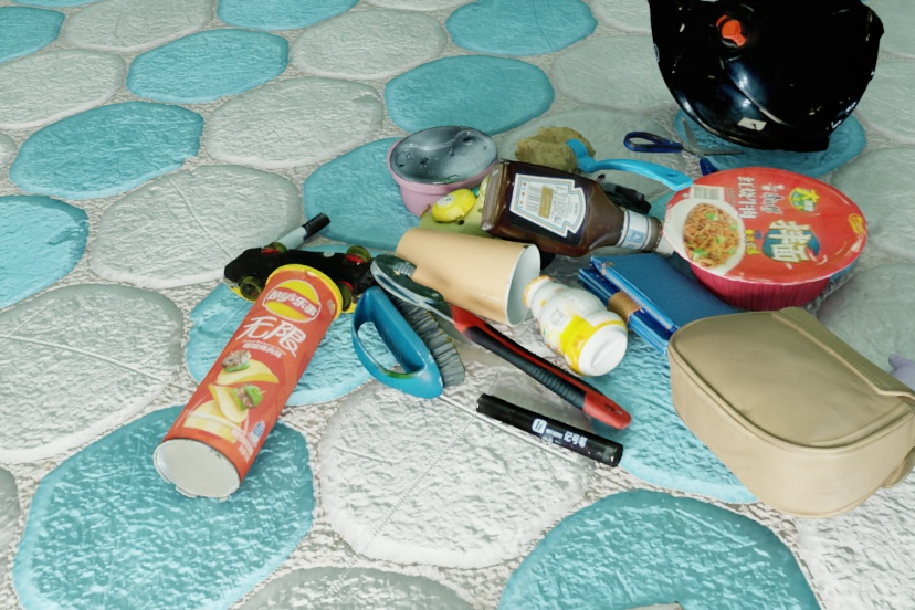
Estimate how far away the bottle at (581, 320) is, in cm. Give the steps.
Opposite edges: (527, 285), (619, 363)
Real size across the line of sight ≈ 10.7 cm
Size in the image = √((619 - 527)² + (363 - 285)²) = 121 px
Focal length ≈ 1010 px
Depth = focal length × real size / size in the image = 1010 × 10.7 / 121 = 89.3 cm
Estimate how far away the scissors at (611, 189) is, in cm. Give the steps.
Opposite edges: (530, 162), (647, 213)
Real size across the line of sight ≈ 13.5 cm
Size in the image = √((647 - 530)² + (213 - 162)²) = 128 px
Depth = focal length × real size / size in the image = 1010 × 13.5 / 128 = 106.5 cm
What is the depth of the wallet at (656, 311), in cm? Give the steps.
Opposite edges: (579, 273), (737, 310)
Real size across the line of sight ≈ 14.9 cm
Size in the image = √((737 - 579)² + (310 - 273)²) = 162 px
Depth = focal length × real size / size in the image = 1010 × 14.9 / 162 = 92.9 cm
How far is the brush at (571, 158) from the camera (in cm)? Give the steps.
Opposite edges: (519, 141), (692, 180)
Real size across the line of sight ≈ 19.1 cm
Size in the image = √((692 - 519)² + (180 - 141)²) = 177 px
Depth = focal length × real size / size in the image = 1010 × 19.1 / 177 = 109.0 cm
